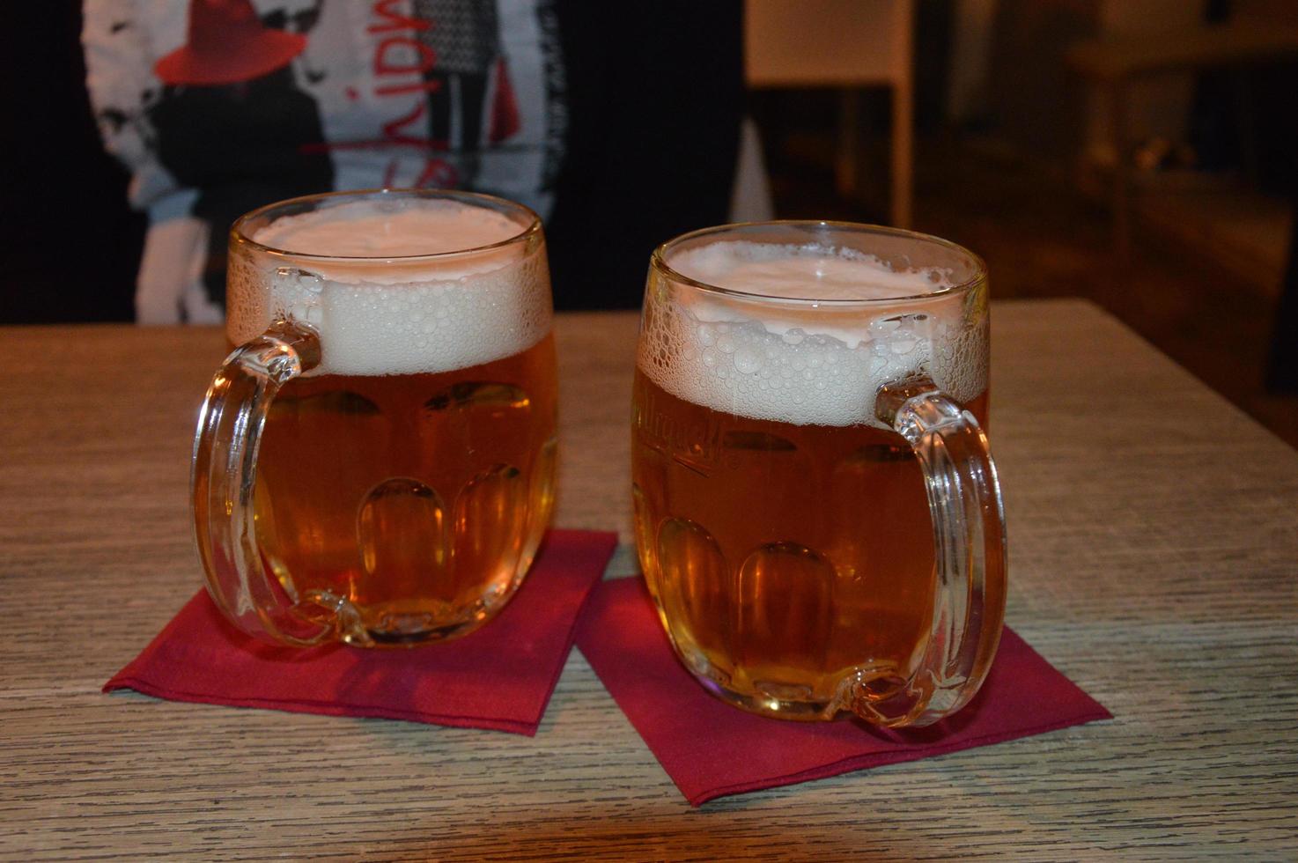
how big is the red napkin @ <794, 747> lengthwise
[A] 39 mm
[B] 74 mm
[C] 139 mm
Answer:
C
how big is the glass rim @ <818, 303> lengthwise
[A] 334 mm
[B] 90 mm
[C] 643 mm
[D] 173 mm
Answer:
B
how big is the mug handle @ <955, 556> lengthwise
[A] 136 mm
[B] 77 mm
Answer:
B
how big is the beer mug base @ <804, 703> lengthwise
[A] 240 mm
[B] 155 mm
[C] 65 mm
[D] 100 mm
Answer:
C
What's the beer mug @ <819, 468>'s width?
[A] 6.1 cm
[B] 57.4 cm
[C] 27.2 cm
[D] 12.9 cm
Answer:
D
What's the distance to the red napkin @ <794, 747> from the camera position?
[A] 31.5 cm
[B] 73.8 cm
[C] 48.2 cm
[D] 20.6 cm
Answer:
C
